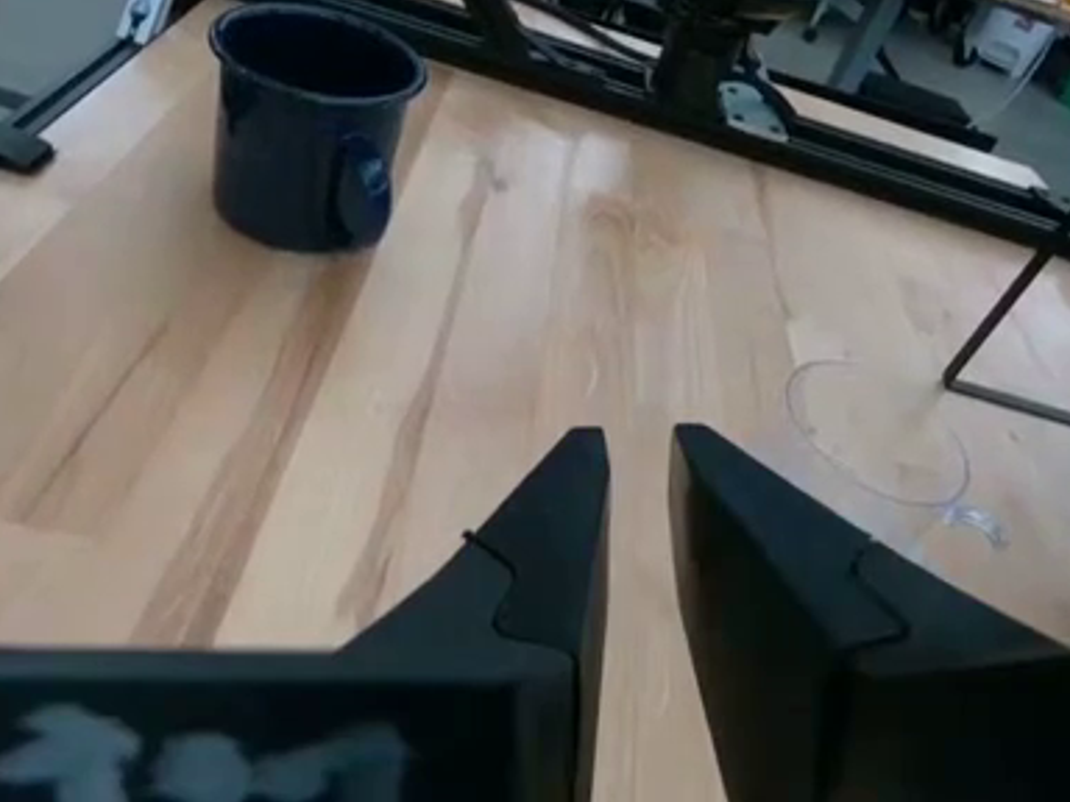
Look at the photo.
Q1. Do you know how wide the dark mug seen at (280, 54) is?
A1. approx. 3.3 in

